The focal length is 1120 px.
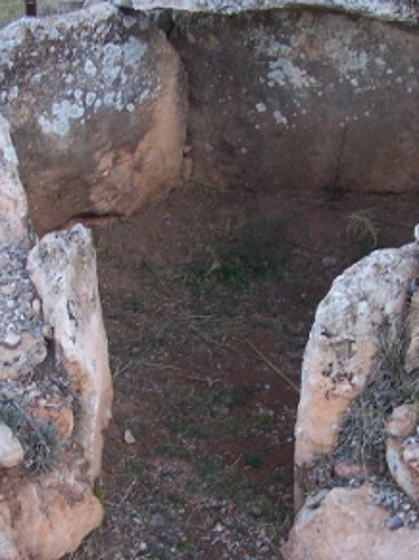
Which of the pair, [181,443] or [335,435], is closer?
[335,435]

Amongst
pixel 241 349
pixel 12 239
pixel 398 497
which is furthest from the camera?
pixel 241 349

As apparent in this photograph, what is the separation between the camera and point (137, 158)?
4.77 metres

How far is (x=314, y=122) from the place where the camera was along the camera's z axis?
4.85 metres

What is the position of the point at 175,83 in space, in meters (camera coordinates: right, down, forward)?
(-0.14, -0.84, 4.86)

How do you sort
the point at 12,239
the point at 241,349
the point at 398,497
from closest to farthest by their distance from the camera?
the point at 398,497, the point at 12,239, the point at 241,349

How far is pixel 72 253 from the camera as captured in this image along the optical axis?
11.1ft

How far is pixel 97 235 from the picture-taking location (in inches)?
187

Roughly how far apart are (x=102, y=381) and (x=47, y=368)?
28 centimetres

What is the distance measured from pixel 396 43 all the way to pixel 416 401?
80.4 inches

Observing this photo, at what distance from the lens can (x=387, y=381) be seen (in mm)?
3063

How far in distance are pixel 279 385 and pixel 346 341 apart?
1058 mm

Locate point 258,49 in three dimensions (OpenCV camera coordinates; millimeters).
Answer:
(208, -973, 4796)

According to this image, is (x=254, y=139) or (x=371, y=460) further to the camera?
(x=254, y=139)

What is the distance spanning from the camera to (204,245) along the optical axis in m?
4.89

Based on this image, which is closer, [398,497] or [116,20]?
[398,497]

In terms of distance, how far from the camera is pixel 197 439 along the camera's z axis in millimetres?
3805

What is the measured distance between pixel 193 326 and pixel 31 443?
148 cm

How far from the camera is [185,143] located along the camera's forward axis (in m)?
5.06

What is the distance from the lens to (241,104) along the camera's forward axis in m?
4.92

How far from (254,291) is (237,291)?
7 centimetres

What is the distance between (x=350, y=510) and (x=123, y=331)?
1.71m

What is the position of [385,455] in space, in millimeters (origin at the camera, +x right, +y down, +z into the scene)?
(469, 467, 2956)
